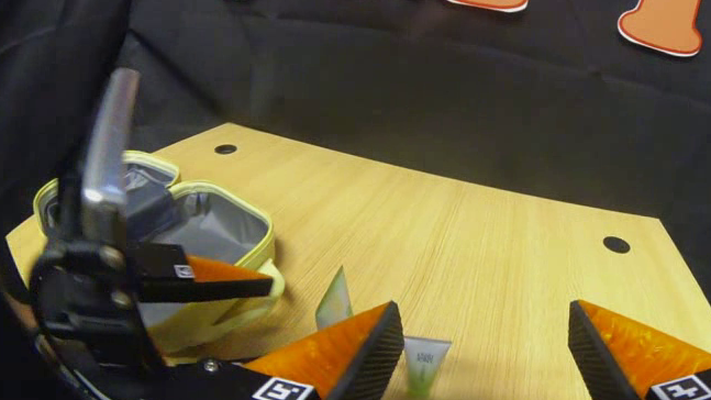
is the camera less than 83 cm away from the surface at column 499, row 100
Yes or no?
yes
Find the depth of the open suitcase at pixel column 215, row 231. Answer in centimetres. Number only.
51.2
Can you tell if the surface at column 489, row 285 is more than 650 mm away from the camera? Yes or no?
no
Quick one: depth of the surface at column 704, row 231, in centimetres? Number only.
46.8
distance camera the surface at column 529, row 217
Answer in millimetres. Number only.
557
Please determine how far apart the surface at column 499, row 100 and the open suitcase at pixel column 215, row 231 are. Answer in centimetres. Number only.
52.0
